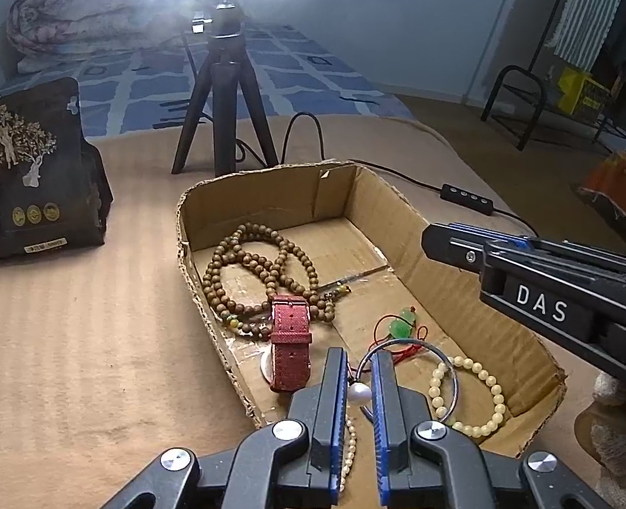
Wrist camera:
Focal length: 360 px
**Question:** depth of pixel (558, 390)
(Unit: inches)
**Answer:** About 6.7 inches.

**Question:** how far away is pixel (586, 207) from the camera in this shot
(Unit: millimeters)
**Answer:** About 1287 millimeters.

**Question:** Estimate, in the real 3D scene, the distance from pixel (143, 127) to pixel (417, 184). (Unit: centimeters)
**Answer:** About 40.6 centimeters.

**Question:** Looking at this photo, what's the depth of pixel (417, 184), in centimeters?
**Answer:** About 43.7 centimeters.

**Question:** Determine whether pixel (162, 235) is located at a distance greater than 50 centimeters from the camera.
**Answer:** Nope.

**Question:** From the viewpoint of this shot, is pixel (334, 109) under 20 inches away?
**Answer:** Nope.

